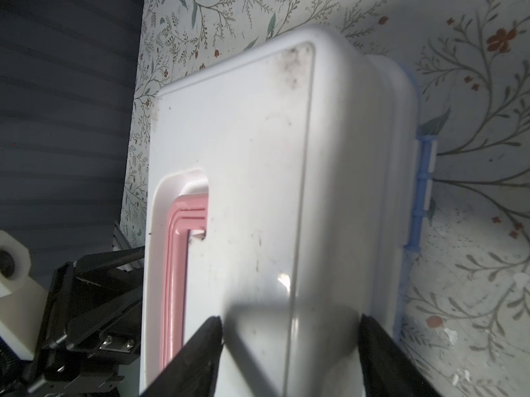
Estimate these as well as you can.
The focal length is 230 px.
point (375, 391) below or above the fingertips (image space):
below
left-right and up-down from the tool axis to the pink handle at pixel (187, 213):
left: 50mm, up: 29mm
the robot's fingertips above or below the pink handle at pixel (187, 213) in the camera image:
below
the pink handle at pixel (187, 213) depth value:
116mm
